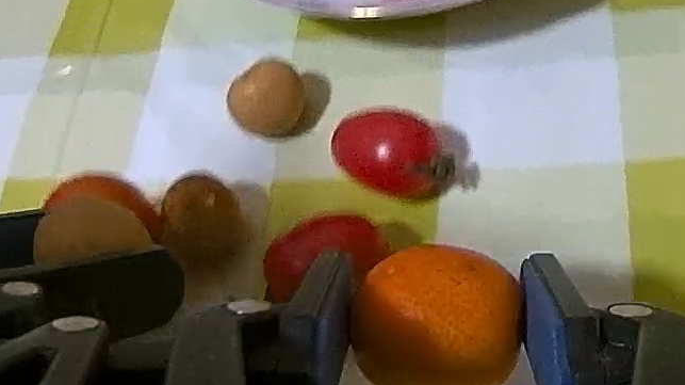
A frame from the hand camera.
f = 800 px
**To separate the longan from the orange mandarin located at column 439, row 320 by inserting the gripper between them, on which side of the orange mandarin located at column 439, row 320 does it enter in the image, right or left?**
left

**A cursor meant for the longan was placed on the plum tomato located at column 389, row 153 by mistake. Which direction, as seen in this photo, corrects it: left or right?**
left

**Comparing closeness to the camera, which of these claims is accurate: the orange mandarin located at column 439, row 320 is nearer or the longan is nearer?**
the orange mandarin is nearer

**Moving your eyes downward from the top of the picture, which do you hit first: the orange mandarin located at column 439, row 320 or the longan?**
the longan

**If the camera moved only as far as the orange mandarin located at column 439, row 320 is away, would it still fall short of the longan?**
yes

